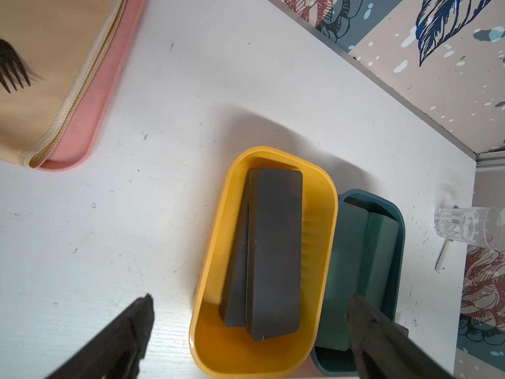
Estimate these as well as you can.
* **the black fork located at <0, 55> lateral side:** left
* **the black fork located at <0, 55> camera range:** 20.5 centimeters
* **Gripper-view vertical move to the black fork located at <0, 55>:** up
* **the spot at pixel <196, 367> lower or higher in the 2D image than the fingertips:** lower
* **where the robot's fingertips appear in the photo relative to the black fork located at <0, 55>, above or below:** below
